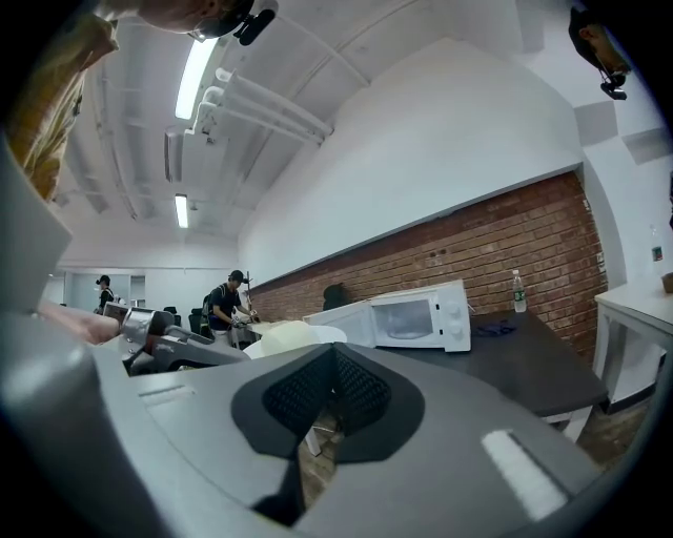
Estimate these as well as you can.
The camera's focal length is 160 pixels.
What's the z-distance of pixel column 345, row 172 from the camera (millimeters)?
1362 mm, roughly.

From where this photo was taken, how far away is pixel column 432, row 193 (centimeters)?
Depth: 86.4 cm.

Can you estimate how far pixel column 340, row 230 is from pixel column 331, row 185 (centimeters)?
They're about 50.1 cm apart.

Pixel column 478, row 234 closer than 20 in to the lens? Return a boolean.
false

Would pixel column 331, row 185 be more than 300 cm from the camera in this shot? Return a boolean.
false

